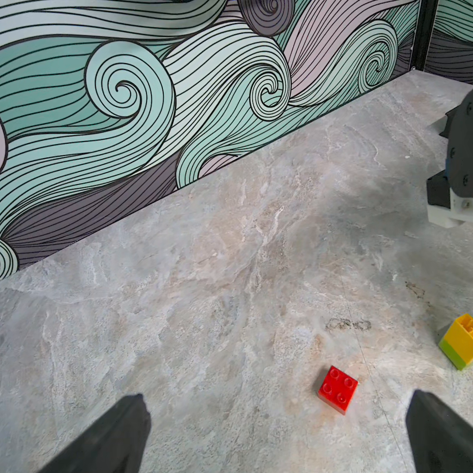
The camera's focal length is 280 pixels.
(1) At what distance from the camera does the red brick appear in inches? No need to be exact.
Solution: about 11 in
(2) Check whether the width of the red brick is under 2.6 in.
Solution: yes
